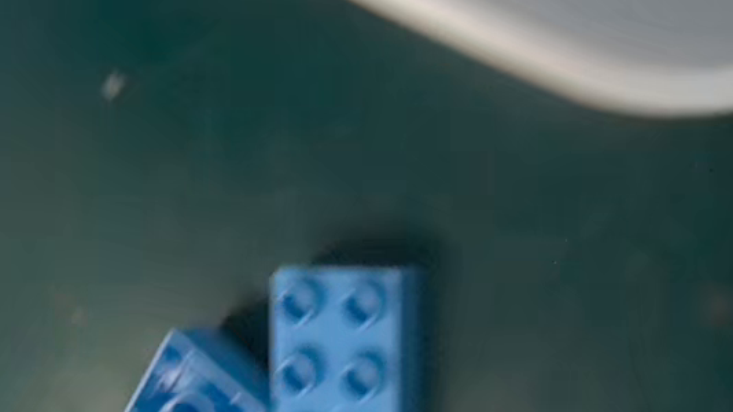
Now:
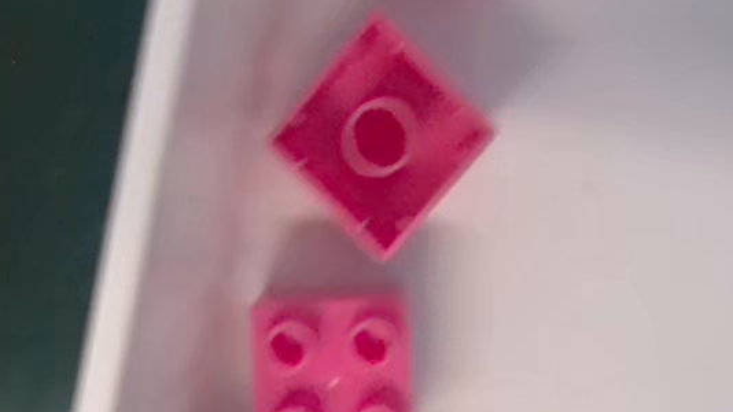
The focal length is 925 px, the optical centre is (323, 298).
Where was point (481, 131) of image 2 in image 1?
out of view
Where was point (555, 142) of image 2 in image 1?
out of view
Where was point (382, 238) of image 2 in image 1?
out of view
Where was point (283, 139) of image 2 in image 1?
out of view
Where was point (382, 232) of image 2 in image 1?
out of view
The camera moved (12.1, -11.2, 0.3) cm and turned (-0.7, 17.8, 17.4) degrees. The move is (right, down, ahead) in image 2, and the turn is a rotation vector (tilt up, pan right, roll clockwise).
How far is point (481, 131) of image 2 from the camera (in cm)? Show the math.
Same point in image 1: out of view, so can't triangulate
Estimated depth ≈ 17.4 cm
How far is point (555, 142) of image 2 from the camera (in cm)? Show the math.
Same point in image 1: out of view, so can't triangulate
Estimated depth ≈ 19.4 cm
